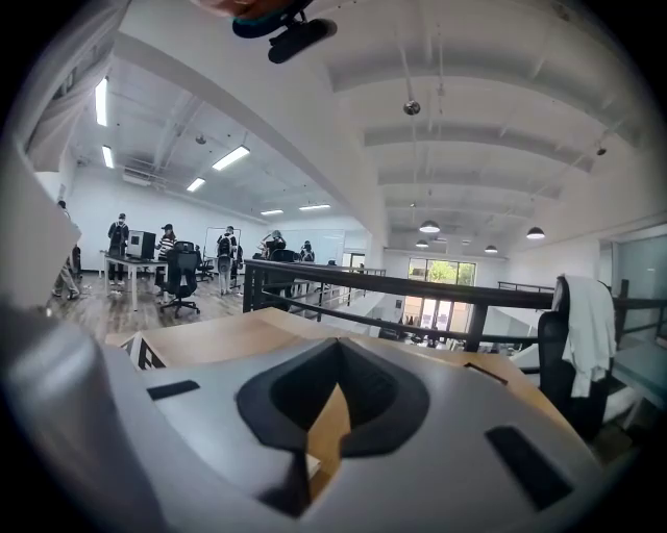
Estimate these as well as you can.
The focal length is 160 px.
is there a dark railing here
Answer yes or no.
Answer: Yes.
In three-dimensional space, how far apart are point (429,151) and point (213,209)? Round it. Spell it out.
Answer: Six hundred eighty-two centimetres.
What distance separates point (412,148) from point (251,202)? Round it. Spell it out.
Answer: Five hundred ninety-four centimetres.
